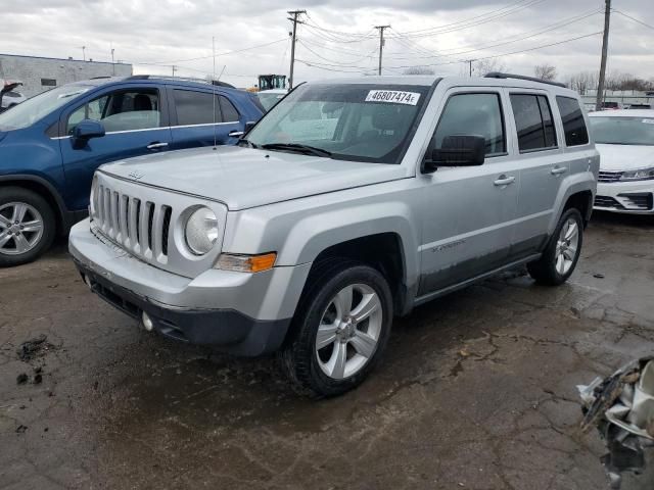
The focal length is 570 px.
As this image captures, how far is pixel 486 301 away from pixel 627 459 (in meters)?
3.18

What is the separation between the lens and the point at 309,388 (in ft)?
10.4

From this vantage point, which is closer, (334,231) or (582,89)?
(334,231)

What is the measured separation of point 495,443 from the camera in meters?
2.97

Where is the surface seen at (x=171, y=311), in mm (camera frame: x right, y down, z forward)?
(-750, 322, 2758)

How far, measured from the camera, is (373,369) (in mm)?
3562

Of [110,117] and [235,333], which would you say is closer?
[235,333]

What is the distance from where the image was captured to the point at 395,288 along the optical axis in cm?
365

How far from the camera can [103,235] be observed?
359 cm

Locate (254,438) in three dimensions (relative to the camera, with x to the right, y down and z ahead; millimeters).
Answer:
(-374, 1005, 2973)

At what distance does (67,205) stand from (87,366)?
2.58 meters

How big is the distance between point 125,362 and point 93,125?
2.84 m

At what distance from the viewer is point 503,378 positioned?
3.69m

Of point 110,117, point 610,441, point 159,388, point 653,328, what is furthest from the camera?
point 110,117

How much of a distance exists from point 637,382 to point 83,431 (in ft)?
8.49

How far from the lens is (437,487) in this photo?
2.63 metres

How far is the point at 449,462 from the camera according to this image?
2811mm

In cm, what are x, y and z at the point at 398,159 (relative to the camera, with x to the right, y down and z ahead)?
(44, -52, 352)

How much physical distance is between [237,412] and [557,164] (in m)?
3.38

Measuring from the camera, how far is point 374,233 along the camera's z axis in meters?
3.22

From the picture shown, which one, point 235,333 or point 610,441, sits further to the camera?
point 235,333

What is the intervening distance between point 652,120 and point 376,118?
25.6 ft

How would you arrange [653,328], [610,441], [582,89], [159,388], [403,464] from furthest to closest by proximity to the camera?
[582,89] → [653,328] → [159,388] → [403,464] → [610,441]
